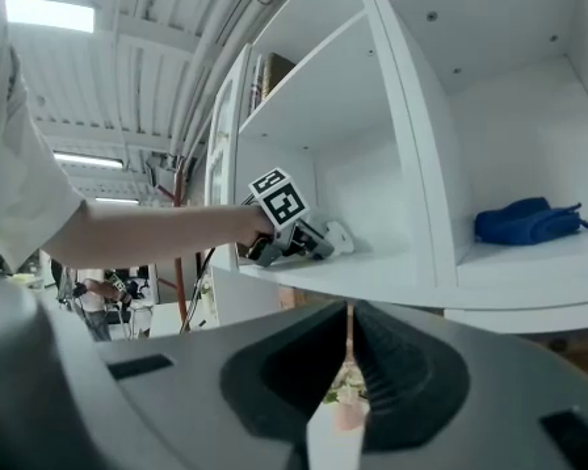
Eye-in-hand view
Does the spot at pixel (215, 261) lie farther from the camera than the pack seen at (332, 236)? Yes
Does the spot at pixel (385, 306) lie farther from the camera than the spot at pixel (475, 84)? No
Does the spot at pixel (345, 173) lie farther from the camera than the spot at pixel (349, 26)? Yes
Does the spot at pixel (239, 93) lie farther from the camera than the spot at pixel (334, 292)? Yes
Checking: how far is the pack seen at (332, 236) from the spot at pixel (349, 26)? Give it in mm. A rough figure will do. 381 millimeters
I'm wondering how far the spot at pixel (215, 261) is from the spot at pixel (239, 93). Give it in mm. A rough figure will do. 445 millimeters
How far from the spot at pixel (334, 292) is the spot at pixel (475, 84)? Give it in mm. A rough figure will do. 420 millimeters
